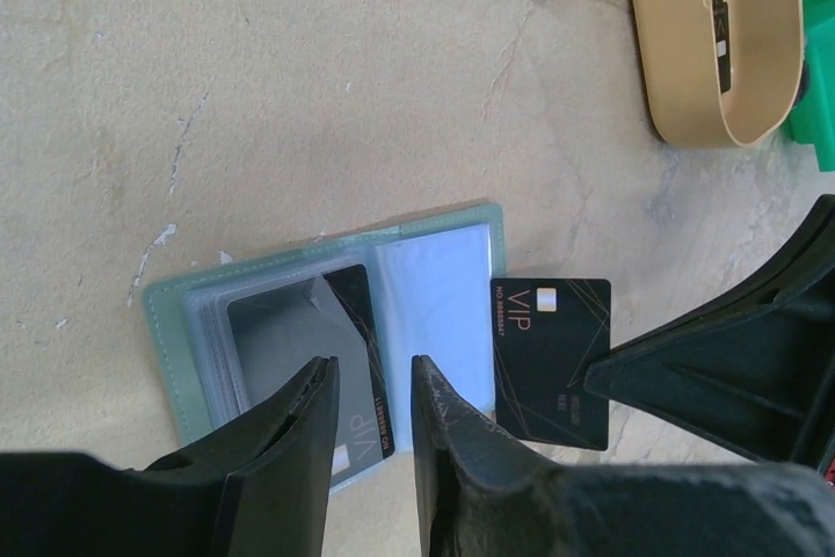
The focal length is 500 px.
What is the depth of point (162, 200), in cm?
16.3
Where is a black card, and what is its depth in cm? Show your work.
Position in the image: (550, 310)
Endpoints: (548, 443), (551, 279)
Apparent span = √((551 − 548)² + (443 − 279)²) = 164 px
Physical span ≈ 8.0 cm
Distance = focal length × physical span ÷ apparent span = 500 × 8.0 ÷ 164 = 24.4 cm
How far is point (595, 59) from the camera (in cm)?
26.4
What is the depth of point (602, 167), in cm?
28.1
